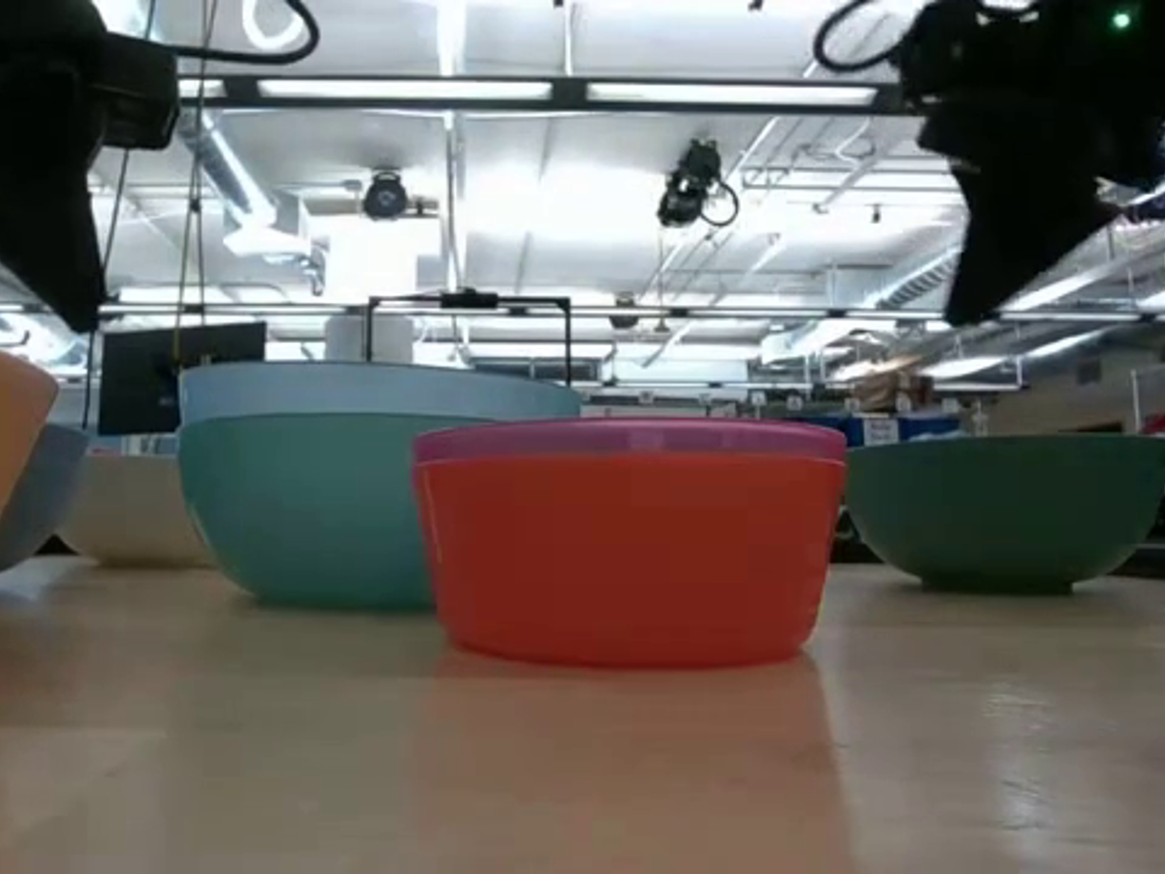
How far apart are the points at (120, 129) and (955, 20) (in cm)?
39.6
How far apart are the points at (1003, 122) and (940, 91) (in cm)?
8.6
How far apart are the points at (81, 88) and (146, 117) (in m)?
0.040
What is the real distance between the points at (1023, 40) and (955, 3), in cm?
3.2
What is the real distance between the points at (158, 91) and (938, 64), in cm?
35.9
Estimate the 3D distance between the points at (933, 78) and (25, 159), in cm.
40.9
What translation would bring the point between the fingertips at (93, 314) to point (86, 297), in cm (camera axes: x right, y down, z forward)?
0.7, -0.4, -2.1
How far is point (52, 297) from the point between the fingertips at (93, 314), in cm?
2.8
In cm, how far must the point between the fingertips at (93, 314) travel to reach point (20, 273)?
4.4
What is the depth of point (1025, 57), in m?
0.338
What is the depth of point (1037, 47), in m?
0.335
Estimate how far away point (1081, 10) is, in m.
0.327
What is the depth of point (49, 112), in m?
0.327
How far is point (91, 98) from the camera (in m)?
0.379
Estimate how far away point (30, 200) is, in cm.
33.4
